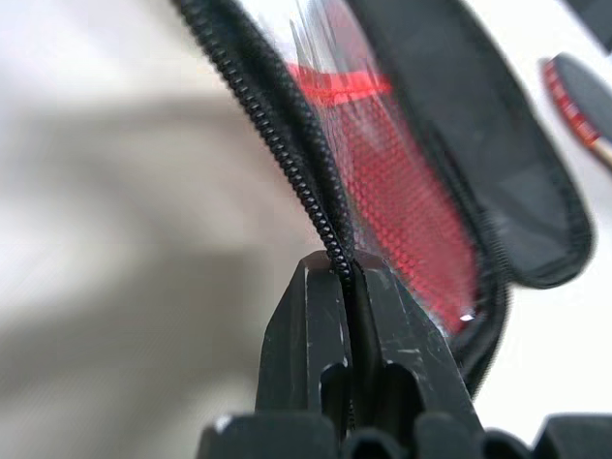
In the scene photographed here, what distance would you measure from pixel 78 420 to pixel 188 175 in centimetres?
7.8

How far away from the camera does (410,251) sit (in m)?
0.147

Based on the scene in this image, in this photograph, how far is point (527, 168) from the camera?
0.253 meters

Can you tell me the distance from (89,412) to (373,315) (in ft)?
0.243

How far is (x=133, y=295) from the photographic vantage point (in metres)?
0.106

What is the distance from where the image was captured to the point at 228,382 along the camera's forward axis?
107 millimetres

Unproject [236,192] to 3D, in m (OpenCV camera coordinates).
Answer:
(-0.025, -0.013, 0.137)

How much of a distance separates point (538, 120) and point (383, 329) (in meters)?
0.312

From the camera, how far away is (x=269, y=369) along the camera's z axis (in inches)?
2.42

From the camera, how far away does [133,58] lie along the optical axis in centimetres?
14.3

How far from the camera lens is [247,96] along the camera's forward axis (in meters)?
0.069

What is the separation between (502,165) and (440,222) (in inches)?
4.06

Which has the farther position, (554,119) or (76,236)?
(554,119)

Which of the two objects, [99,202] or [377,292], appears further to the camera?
[99,202]

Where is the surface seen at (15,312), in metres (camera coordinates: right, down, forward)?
(-0.072, 0.020, 0.093)

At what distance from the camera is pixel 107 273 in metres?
0.106

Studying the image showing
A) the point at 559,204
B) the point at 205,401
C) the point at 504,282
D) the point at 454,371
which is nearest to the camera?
the point at 454,371

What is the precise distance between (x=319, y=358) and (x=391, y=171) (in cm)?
11.4

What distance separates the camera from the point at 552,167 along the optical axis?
0.909ft

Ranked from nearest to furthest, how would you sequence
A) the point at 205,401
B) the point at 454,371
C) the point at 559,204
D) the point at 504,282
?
the point at 454,371, the point at 205,401, the point at 504,282, the point at 559,204

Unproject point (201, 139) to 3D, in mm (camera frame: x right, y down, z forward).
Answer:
(-38, -33, 141)

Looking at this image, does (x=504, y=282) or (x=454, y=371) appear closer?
(x=454, y=371)

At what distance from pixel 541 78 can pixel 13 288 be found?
430 millimetres
